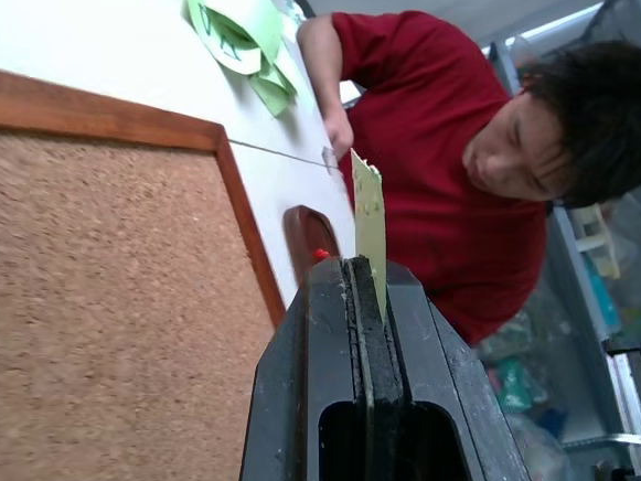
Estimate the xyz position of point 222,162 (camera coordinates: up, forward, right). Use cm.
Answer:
(4.3, 23.6, -5.4)

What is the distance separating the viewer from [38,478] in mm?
100

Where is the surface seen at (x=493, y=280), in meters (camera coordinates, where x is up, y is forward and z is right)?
(-0.076, 0.823, 0.326)

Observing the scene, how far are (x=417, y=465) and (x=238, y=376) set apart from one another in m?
0.134

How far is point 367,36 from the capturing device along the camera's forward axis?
754 millimetres

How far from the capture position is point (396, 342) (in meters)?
0.067

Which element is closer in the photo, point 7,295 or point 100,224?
point 7,295

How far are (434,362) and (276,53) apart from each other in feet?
1.156

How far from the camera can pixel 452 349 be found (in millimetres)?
67

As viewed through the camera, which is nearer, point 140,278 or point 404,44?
point 140,278

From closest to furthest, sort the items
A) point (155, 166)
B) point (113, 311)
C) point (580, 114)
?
point (113, 311) < point (155, 166) < point (580, 114)

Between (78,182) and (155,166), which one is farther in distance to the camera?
(155,166)

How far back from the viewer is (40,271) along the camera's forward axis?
0.382ft

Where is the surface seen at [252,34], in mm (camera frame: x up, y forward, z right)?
(156, 325, -52)

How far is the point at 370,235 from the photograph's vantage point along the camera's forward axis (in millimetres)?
82

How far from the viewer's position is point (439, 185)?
768 millimetres

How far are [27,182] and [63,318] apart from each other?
4.0 cm

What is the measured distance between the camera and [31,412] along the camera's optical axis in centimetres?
10.3

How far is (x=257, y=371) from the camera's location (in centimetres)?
6.7

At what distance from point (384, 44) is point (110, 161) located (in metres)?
0.711

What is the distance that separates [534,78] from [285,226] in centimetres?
49.0

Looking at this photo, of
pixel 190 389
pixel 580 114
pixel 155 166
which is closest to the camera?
pixel 190 389

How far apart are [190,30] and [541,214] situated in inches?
27.46
